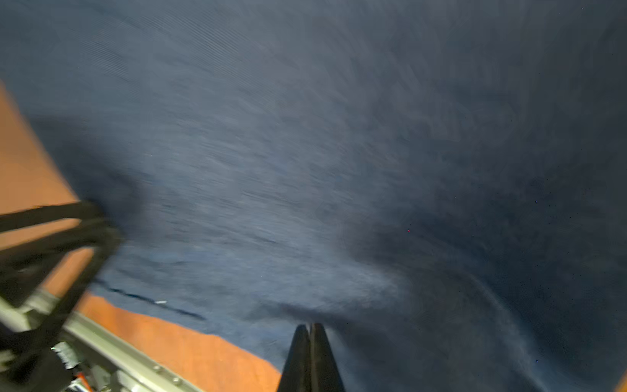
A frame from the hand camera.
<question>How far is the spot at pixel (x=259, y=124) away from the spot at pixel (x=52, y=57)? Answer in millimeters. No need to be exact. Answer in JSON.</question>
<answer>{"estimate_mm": 147}</answer>
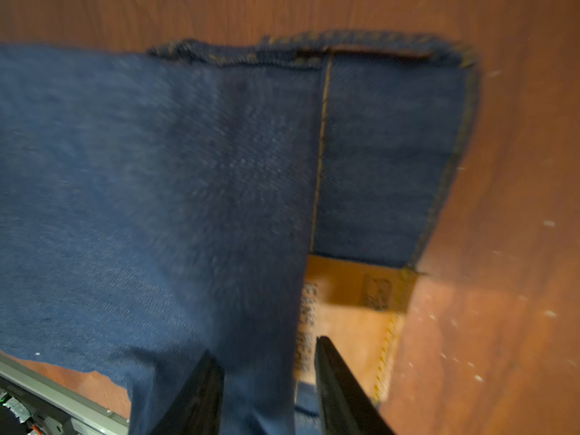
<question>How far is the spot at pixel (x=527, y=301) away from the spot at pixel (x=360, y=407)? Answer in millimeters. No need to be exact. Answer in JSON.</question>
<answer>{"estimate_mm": 87}</answer>
